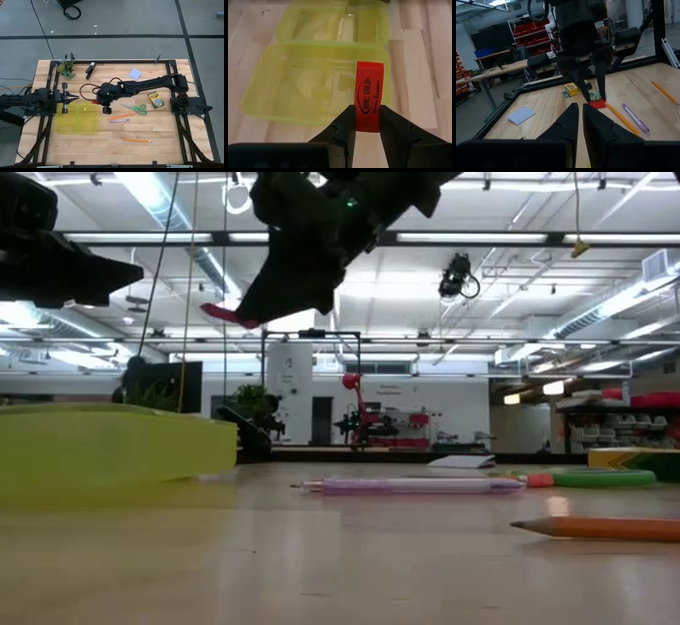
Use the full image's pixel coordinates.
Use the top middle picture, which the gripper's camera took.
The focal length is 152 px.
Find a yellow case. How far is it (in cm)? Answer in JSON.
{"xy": [318, 81], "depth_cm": 27.2}
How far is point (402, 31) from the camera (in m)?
0.315
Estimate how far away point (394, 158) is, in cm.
7.6
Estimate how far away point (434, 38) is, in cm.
30.5
